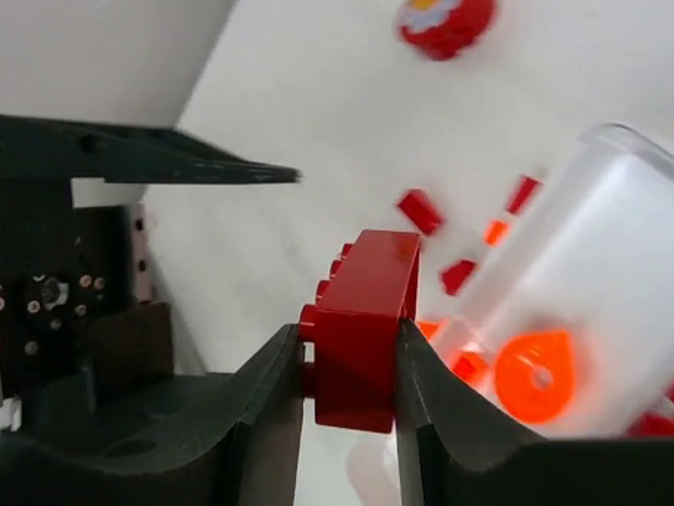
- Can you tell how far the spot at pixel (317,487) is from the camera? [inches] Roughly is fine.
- Approx. 17 inches
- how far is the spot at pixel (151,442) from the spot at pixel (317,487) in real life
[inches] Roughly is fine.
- Approx. 16 inches
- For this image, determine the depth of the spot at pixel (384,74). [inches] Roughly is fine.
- Approx. 18 inches
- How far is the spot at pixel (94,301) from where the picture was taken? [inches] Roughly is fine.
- Approx. 10 inches
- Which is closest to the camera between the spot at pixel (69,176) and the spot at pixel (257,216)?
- The spot at pixel (69,176)
